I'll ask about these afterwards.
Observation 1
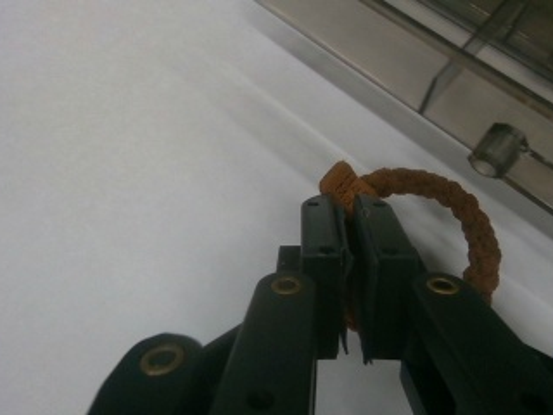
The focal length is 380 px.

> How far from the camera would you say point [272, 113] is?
0.152 m.
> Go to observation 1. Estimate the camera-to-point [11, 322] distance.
0.133 m.
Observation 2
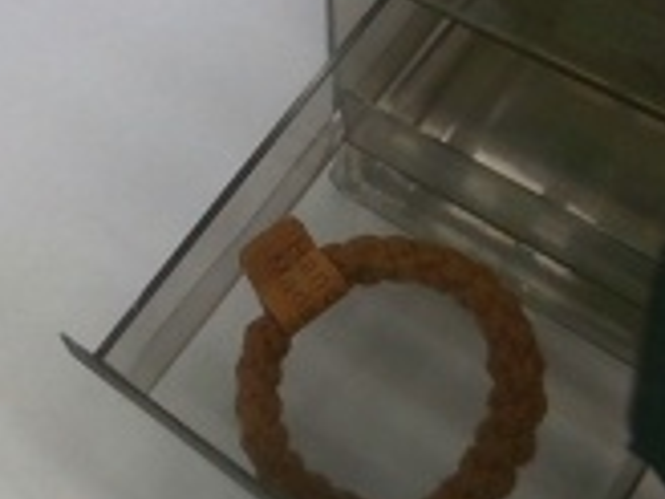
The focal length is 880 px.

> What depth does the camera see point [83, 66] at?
0.231 m.
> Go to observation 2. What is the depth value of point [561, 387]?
0.191 m.
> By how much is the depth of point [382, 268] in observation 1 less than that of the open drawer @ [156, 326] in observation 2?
0.070 m.
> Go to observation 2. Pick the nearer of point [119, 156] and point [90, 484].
Point [90, 484].
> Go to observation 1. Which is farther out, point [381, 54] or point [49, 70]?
Point [49, 70].
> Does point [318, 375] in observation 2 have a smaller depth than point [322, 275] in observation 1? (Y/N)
N.
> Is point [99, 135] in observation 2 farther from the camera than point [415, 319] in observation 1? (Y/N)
Y.
